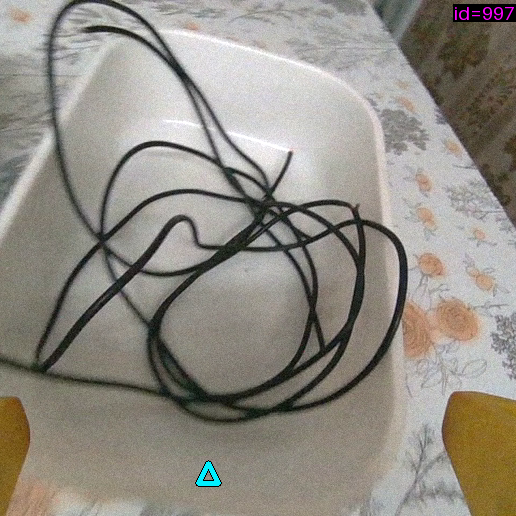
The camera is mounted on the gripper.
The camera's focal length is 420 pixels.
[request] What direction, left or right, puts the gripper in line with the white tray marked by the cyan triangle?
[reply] Left
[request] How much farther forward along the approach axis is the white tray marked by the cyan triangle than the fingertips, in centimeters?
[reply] 5.6 cm
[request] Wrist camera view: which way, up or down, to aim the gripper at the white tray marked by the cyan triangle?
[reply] Down
